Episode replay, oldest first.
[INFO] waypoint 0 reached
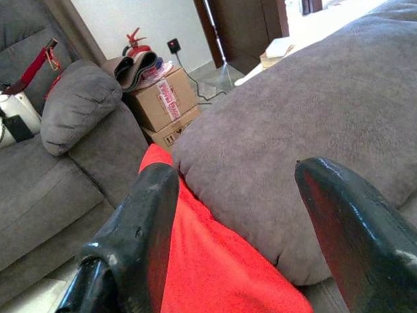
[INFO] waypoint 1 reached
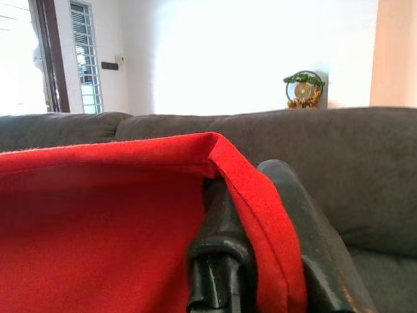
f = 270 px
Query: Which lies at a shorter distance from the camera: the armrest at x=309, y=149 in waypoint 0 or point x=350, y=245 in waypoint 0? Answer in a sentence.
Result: Point x=350, y=245 in waypoint 0 is in front.
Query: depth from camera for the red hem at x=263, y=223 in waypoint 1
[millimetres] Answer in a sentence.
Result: I'd estimate 57 mm.
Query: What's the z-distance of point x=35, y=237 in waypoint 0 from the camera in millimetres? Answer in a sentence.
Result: Point x=35, y=237 in waypoint 0 sits about 809 mm away.
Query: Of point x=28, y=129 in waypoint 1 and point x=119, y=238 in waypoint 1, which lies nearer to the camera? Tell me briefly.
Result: Point x=119, y=238 in waypoint 1.
